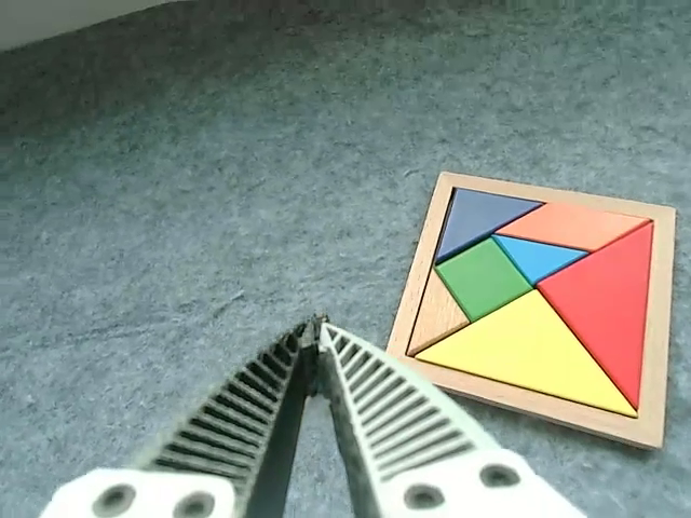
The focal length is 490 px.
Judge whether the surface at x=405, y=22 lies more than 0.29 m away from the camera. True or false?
true

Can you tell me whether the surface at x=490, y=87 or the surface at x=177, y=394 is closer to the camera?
the surface at x=177, y=394

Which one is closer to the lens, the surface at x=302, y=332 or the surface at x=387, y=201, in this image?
the surface at x=302, y=332

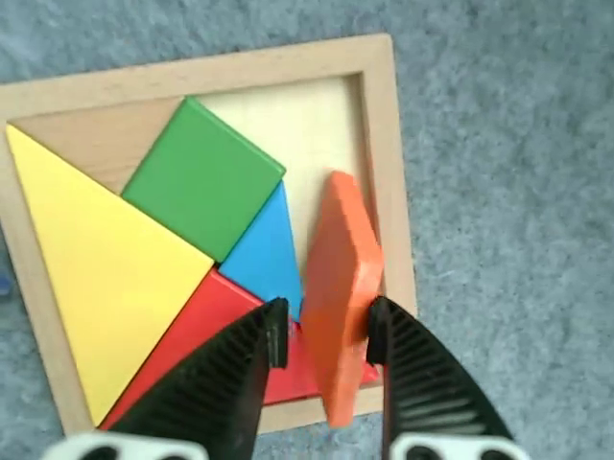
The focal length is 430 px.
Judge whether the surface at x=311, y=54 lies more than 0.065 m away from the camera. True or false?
true

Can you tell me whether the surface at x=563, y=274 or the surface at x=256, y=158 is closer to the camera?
the surface at x=256, y=158

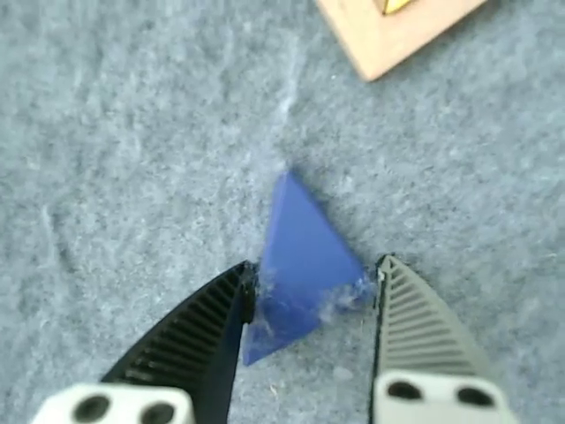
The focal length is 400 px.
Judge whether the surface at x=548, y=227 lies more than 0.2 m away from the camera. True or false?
false

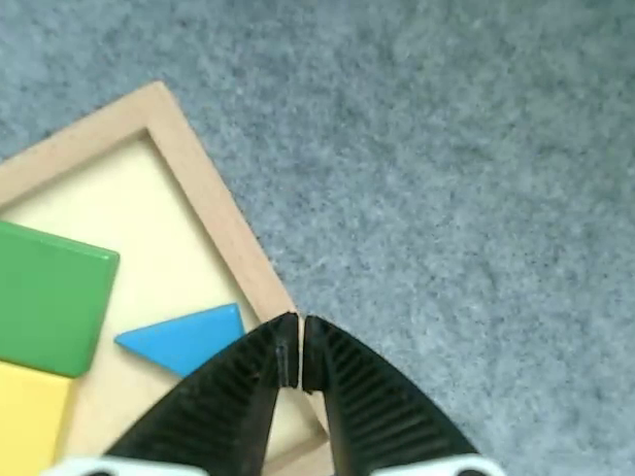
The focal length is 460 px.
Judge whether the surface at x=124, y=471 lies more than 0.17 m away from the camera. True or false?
false

